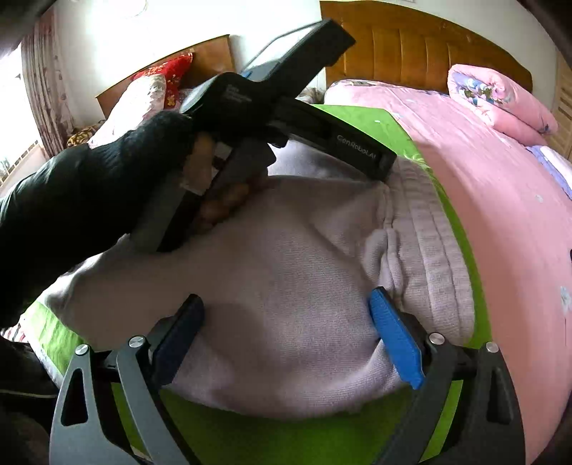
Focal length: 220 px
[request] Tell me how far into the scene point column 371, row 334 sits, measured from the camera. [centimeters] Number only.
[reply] 10.2
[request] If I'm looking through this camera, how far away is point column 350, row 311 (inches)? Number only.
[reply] 4.3
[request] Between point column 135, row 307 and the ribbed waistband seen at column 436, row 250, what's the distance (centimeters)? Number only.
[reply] 21.0
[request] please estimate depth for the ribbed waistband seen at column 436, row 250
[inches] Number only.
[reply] 5.1
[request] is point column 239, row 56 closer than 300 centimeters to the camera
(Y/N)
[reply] Y
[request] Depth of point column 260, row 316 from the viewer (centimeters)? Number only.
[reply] 11.5
